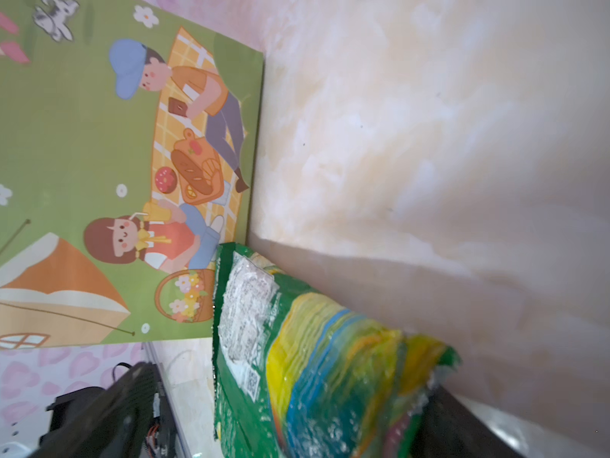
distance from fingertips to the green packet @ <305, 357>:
1.6 centimeters
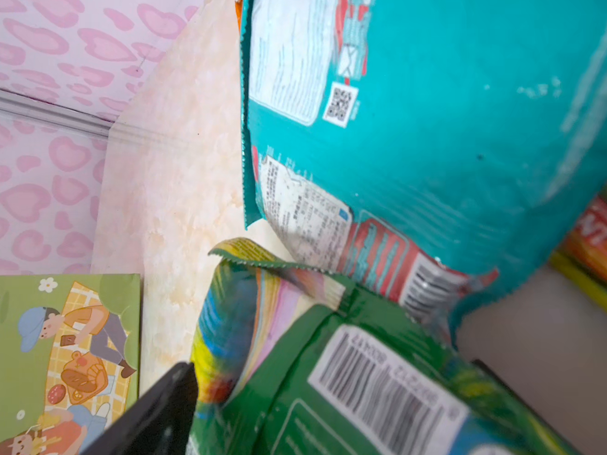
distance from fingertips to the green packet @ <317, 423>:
2.1 centimeters
